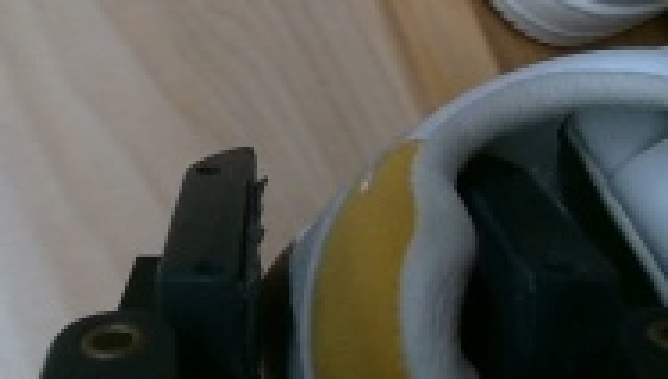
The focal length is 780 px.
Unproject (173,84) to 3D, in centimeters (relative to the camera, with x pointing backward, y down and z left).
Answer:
(-18.5, -2.6, 3.9)

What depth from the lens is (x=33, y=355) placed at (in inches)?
6.44

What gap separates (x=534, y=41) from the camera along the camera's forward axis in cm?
20.7

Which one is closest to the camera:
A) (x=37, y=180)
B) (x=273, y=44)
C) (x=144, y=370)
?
(x=144, y=370)

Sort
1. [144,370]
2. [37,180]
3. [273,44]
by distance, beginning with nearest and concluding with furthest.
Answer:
[144,370] → [37,180] → [273,44]

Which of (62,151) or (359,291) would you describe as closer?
(359,291)

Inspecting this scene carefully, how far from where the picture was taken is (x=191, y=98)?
0.185 m

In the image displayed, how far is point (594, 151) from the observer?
0.355 ft

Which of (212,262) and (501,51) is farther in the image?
(501,51)

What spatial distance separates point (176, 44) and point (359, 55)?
0.046 meters

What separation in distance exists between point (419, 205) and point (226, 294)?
24mm

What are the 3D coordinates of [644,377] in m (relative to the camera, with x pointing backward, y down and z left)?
(-0.067, 0.016, -0.026)

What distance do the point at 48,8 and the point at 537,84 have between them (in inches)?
5.13

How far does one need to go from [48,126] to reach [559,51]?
13.1 cm

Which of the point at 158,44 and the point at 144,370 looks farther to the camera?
the point at 158,44

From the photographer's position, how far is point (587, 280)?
7.5 centimetres

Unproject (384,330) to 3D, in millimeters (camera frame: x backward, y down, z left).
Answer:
(-80, 14, -5)

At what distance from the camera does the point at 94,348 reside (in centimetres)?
7.2

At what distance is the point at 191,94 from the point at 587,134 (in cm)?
10.5

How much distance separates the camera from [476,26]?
20.4cm

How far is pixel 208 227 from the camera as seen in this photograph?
87mm

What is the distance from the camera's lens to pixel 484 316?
8.5 centimetres

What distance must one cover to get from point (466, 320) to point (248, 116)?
110mm
